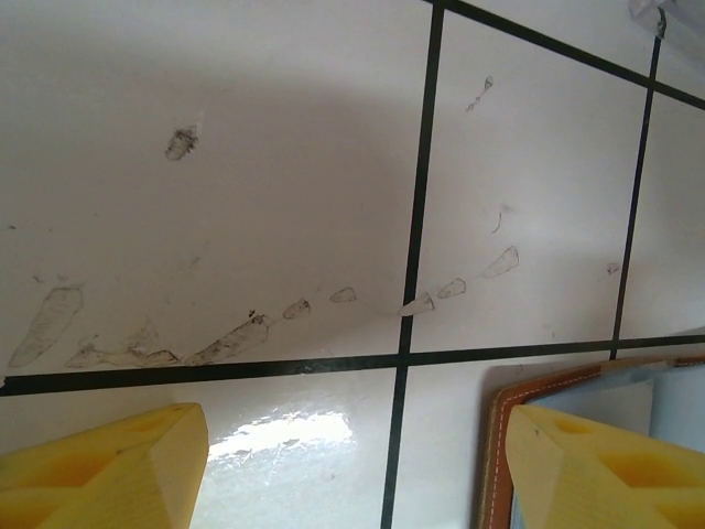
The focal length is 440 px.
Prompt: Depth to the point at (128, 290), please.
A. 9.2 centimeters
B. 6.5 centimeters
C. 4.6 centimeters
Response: A

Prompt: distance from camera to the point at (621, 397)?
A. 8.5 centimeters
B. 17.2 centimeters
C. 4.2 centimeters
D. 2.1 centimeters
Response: B

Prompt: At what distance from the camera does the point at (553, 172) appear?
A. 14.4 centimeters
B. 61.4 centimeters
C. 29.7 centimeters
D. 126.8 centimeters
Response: A

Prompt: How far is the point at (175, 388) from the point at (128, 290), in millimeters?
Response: 25 millimeters

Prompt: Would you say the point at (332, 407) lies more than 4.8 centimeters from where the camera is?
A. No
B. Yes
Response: B

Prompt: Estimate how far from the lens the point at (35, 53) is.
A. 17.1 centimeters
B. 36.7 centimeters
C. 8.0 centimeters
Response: C

